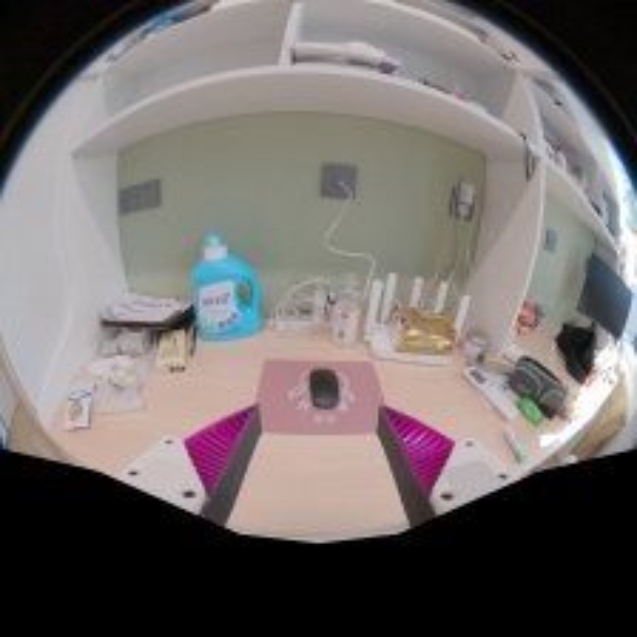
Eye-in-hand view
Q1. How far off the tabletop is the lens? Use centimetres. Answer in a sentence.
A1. The camera is 38.3 cm above the tabletop.

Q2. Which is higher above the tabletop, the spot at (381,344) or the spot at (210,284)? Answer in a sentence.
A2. Of the spot at (381,344) and the spot at (210,284), the spot at (210,284) is higher.

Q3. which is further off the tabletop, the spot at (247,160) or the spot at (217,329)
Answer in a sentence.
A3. The one that's higher is the spot at (247,160).

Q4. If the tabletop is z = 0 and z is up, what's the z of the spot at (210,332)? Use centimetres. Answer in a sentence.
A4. The spot at (210,332) is 3.2 cm above the tabletop.

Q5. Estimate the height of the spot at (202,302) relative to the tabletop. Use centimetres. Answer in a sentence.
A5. The spot at (202,302) is 11.7 cm above the tabletop.

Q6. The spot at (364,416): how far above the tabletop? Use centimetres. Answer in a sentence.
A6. The spot at (364,416) is 0.0 cm above the tabletop.

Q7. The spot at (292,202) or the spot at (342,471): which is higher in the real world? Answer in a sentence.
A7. Of the spot at (292,202) and the spot at (342,471), the spot at (292,202) is higher.

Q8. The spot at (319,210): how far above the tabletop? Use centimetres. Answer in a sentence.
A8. The spot at (319,210) is 32.6 cm above the tabletop.

